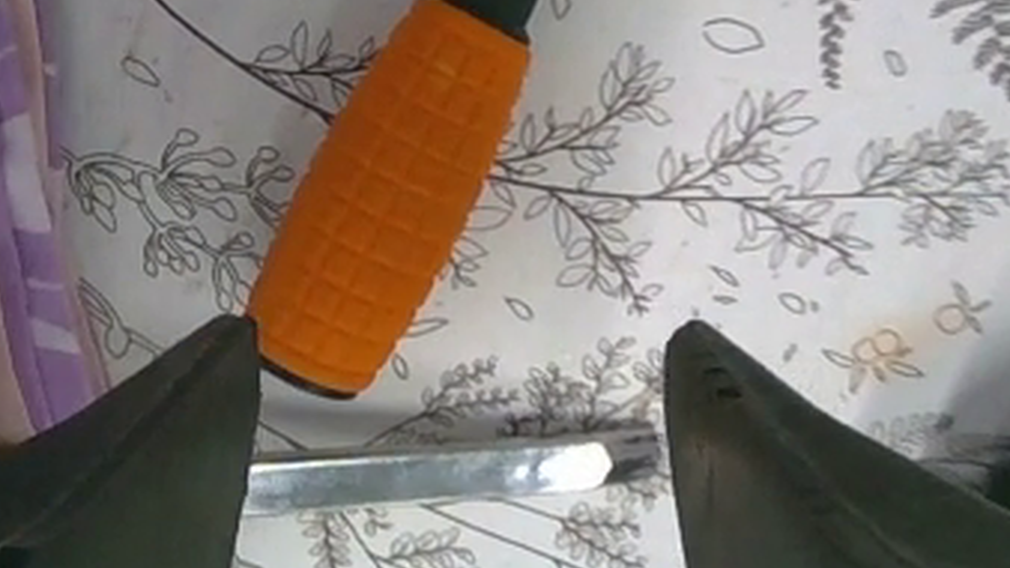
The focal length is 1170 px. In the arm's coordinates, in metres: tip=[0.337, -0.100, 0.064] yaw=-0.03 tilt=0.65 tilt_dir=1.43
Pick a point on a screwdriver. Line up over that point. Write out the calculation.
Screwdriver: at (389, 192)
Where the gripper would land: (441, 273)
Offset right in the image ≈ -0.007 m
Offset up in the image ≈ 0.014 m
Image right, in the arm's axes = (cos(yaw), sin(yaw)) = (cos(-0.03), sin(-0.03)) = (1.000, -0.030)
Image up, in the arm's axes = (-sin(yaw), cos(yaw)) = (0.030, 1.000)
Move = offset right * image right + offset up * image up = -0.007 * (1.000, -0.030) + 0.014 * (0.030, 1.000) = (-0.007, 0.014) m
New position = tip + move = (0.337, -0.100) + (-0.007, 0.014) = (0.330, -0.086) m
Distance to move = sqrt((-0.007)^2 + 0.014^2) = 0.016 m
Lined up before the move (within 0.02 m)? 0.016 < 0.02, so yes
